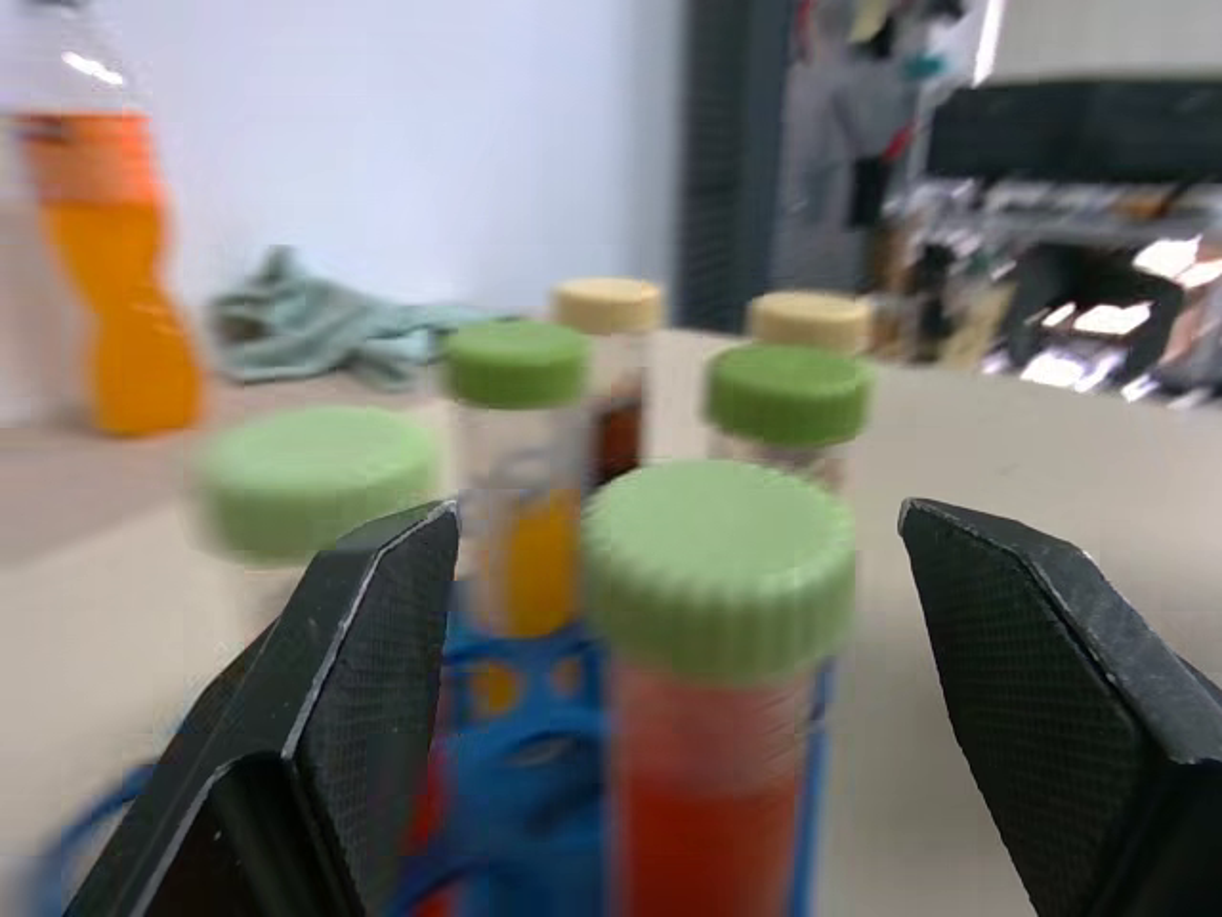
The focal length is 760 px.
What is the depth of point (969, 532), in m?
0.09
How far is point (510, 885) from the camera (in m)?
0.13
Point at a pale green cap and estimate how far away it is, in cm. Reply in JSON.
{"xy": [718, 562], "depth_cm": 8.7}
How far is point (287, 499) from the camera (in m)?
0.10
